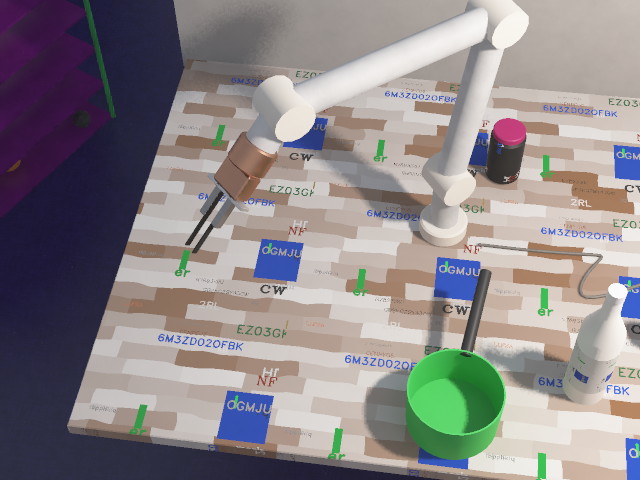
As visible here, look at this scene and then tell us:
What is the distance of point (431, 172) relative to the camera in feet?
6.601

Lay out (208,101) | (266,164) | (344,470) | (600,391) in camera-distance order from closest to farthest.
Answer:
(266,164) < (600,391) < (208,101) < (344,470)

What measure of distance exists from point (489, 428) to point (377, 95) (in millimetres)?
912

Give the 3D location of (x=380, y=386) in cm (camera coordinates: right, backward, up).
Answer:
(11.1, -192.3, -26.8)

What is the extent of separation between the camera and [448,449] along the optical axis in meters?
1.800

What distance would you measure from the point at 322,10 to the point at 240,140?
723 mm

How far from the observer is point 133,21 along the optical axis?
12.349ft

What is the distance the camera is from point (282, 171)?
88.79 inches

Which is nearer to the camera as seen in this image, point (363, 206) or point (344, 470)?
point (363, 206)

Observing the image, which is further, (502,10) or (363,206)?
(363,206)

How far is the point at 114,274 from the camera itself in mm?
3064

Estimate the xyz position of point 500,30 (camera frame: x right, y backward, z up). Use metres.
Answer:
(0.295, -1.719, 0.343)

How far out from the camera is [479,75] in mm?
1810

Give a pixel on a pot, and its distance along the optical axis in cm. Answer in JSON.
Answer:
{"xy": [456, 394], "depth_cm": 190.6}

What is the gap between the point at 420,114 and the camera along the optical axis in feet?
7.729

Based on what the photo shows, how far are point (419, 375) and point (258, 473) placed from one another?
3.041 ft

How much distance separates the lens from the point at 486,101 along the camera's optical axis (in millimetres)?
1865

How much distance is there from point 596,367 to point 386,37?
0.925 m
